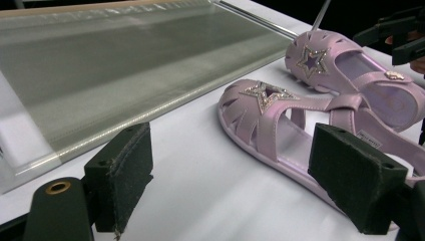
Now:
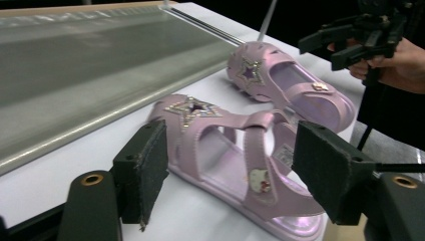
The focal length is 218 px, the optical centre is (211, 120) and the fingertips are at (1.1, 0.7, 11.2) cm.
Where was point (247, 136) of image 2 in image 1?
[332, 117]
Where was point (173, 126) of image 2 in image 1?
[251, 107]
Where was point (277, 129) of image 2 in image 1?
[357, 114]
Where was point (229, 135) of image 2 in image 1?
[296, 121]
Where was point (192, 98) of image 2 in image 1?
[264, 83]
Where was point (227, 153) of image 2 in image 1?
[297, 137]
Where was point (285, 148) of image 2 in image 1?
[361, 134]
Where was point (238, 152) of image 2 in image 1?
[307, 137]
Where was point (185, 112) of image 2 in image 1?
[263, 95]
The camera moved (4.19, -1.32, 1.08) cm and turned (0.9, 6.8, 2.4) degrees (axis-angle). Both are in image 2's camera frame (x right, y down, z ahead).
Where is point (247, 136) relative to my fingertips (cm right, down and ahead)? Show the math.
In image 1: (332, 117)
Lens distortion: small
Without the rotation = (332, 117) rotated by (-0.9, -6.8, -2.4) degrees = (300, 116)
Shift in x = 300 - 247 = 53 px
Pixels from centre = 300 - 211 = 89 px
Depth = (focal length * move right - pixels from centre * move ahead) / shift = (218 * 4.19 - 89 * 1.08) / 53 = (913.42 - 96.12) / 53 = 817.3 / 53 = 15.4 cm
Right of the camera = (x - centre x) * depth / focal length = (247 - 211) * 15.4 / 218 = 2.5 cm
Down from the camera = (y - centre y) * depth / focal length = (136 - 120) * 15.4 / 218 = 1.1 cm
Offset = (right, down, depth) - fingertips = (2.5, 1.1, 15.4) - (1.1, 0.7, 11.2) = (1.4, 0.4, 4.2) cm
Between the fingers? no
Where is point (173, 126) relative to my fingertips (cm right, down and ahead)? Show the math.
In image 1: (251, 107)
Lens distortion: small
Without the rotation = (251, 107) rotated by (-0.9, -6.8, -2.4) degrees = (224, 109)
Shift in x = 224 - 173 = 51 px
Pixels from centre = 224 - 211 = 13 px
Depth = (focal length * move right - pixels from centre * move ahead) / shift = (218 * 4.19 - 13 * 1.08) / 51 = (913.42 - 14.04) / 51 = 899.38 / 51 = 17.6 cm
Right of the camera = (x - centre x) * depth / focal length = (173 - 211) * 17.6 / 218 = -3.1 cm
Down from the camera = (y - centre y) * depth / focal length = (126 - 120) * 17.6 / 218 = 0.5 cm
Offset = (right, down, depth) - fingertips = (-3.1, 0.5, 17.6) - (1.1, 0.7, 11.2) = (-4.2, -0.2, 6.4) cm
Between the fingers? no
